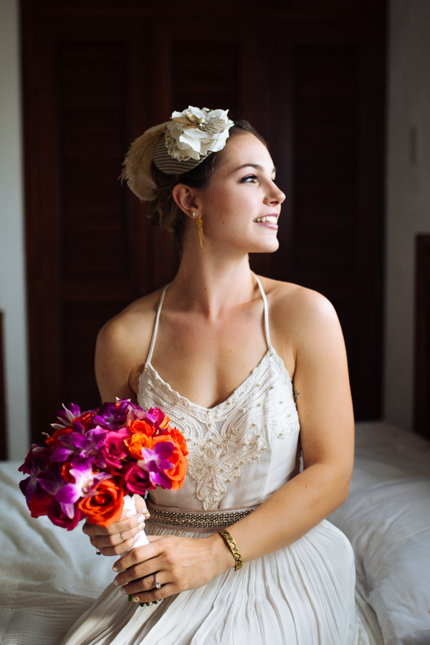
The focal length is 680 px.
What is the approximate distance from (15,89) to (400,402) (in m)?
2.16

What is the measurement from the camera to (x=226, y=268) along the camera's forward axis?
4.91 feet

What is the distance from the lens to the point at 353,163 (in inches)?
123

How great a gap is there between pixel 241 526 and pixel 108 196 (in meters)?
2.13

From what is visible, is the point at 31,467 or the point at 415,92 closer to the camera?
the point at 31,467

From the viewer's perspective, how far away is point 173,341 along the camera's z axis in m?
1.48

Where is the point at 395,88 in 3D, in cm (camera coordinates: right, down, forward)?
(78, -101, 296)

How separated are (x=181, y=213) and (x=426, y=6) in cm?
165

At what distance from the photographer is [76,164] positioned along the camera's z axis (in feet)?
10.0

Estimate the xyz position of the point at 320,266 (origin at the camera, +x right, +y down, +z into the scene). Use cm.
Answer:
(49, -26, 314)

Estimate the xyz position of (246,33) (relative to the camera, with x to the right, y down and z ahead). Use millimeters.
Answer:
(138, -1281, 3027)

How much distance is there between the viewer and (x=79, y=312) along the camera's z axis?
312 centimetres

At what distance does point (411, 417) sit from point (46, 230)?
1779 millimetres

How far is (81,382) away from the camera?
10.3 feet

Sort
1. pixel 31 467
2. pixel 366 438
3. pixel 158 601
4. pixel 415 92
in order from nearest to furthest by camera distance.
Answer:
pixel 31 467 → pixel 158 601 → pixel 366 438 → pixel 415 92

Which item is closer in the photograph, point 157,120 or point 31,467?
point 31,467

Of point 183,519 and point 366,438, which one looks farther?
point 366,438

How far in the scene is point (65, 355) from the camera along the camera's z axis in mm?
3137

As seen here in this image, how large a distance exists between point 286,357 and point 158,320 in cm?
30

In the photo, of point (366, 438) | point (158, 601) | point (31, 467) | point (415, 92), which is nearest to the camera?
point (31, 467)

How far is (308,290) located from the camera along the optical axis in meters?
1.48

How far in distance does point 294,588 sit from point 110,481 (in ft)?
1.48

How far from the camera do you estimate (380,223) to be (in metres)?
3.14
